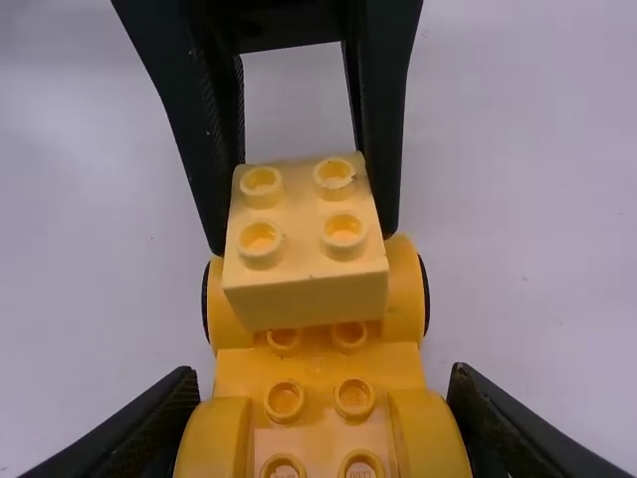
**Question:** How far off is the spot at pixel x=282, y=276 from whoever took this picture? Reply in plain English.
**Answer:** About 7.6 centimetres from the camera.

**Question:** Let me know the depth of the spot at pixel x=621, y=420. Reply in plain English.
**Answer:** Estimated at 10.7 centimetres.

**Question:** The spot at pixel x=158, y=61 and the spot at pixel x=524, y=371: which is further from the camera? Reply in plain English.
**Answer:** The spot at pixel x=524, y=371, by depth.

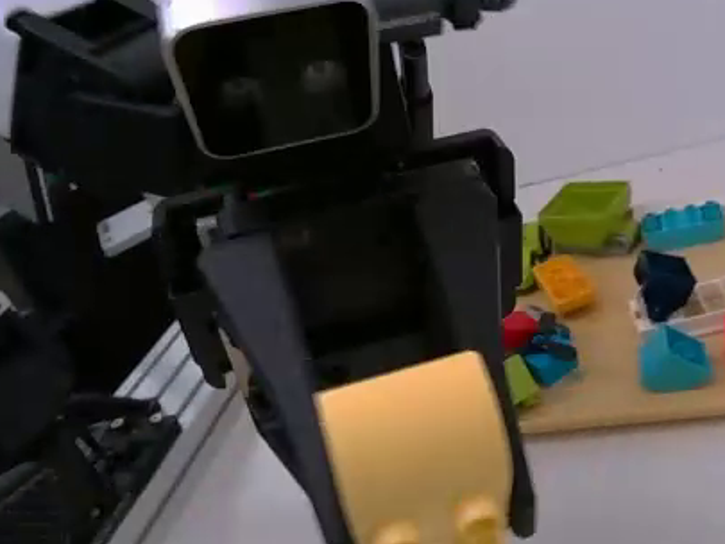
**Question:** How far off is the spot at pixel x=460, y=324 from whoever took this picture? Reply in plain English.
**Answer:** About 15.8 centimetres from the camera.

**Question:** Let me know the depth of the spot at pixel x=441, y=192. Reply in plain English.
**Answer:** Estimated at 17.9 centimetres.

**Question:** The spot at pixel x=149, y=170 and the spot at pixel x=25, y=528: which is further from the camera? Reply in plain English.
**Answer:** The spot at pixel x=149, y=170, by depth.

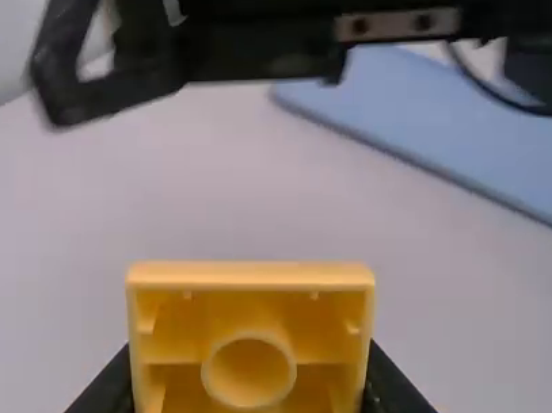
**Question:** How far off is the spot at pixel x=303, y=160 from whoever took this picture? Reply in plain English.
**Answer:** About 52.7 centimetres from the camera.

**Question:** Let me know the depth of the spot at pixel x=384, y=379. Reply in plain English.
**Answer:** Estimated at 7.5 centimetres.

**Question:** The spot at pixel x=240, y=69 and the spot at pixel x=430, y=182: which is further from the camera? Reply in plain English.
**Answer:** The spot at pixel x=430, y=182, by depth.

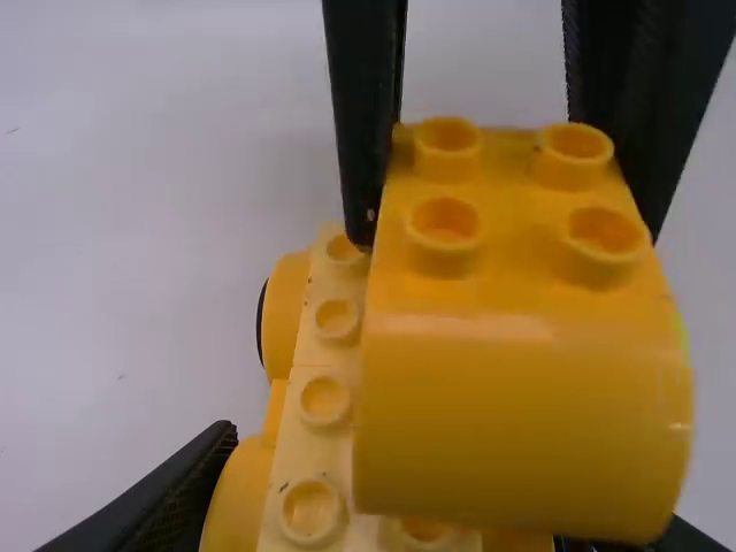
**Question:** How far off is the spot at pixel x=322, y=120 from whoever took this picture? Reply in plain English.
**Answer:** About 19.2 centimetres from the camera.

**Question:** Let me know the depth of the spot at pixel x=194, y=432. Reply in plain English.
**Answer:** Estimated at 11.2 centimetres.

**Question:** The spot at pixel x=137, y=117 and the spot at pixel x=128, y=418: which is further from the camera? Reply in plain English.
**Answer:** The spot at pixel x=137, y=117, by depth.

